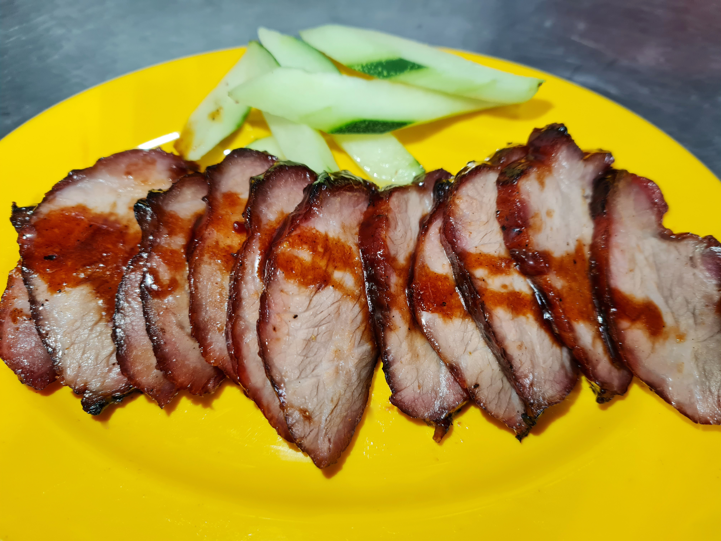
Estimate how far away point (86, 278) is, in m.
0.16
